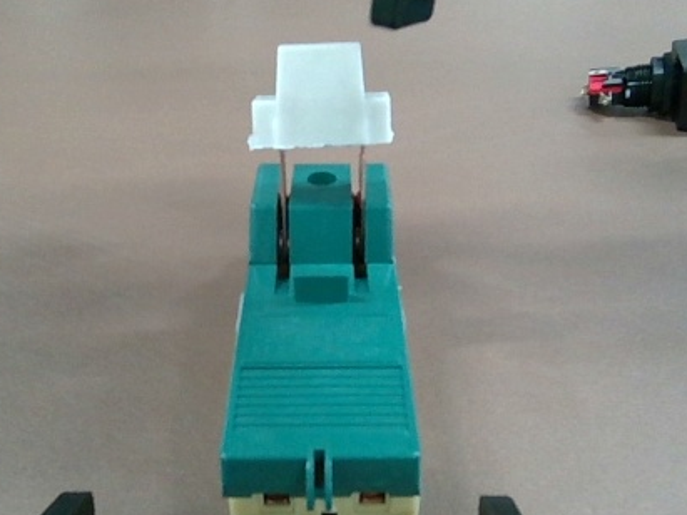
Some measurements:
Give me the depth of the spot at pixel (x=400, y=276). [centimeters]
I'd say 23.7cm.

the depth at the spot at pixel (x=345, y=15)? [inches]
The camera is 20.5in from the spot at pixel (x=345, y=15).

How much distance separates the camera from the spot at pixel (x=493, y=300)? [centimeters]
22.6cm, roughly.

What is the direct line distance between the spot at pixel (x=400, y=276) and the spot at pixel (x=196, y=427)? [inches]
It's about 3.7in.

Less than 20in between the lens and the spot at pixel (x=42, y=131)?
yes

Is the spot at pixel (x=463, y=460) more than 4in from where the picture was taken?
yes

